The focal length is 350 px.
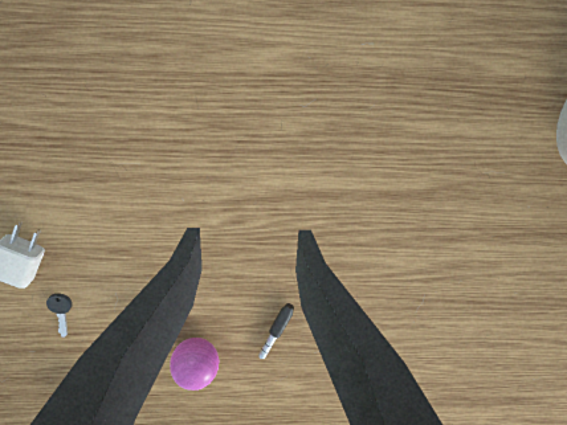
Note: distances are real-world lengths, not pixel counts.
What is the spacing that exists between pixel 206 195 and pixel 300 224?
0.235 feet

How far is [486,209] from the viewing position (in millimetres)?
273

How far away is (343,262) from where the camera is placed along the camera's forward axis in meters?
0.28

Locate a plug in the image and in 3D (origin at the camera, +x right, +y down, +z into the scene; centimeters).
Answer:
(277,329), at (-0.6, 9.6, 29.3)

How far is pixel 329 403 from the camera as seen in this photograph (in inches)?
14.06

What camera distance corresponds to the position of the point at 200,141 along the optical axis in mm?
227

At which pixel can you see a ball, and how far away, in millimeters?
[194, 363], 270 millimeters

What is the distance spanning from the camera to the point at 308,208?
257 millimetres

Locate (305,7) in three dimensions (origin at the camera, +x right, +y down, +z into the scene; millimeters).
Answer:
(12, -116, 200)

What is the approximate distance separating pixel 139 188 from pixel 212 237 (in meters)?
0.06

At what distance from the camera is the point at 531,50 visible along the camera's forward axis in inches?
8.86

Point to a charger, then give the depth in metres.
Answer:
[16, 258], 0.231 metres

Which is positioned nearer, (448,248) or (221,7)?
(221,7)

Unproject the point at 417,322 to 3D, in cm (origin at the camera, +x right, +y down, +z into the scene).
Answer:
(11.5, 9.5, 31.8)

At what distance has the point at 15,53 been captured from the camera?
0.19 metres

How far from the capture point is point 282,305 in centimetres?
29.5

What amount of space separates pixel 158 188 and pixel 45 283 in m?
0.12

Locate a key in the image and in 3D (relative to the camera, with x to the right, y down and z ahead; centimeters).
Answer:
[60, 310], at (-17.9, 7.9, 27.1)

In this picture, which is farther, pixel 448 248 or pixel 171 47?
pixel 448 248

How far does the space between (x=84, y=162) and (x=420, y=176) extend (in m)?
0.23
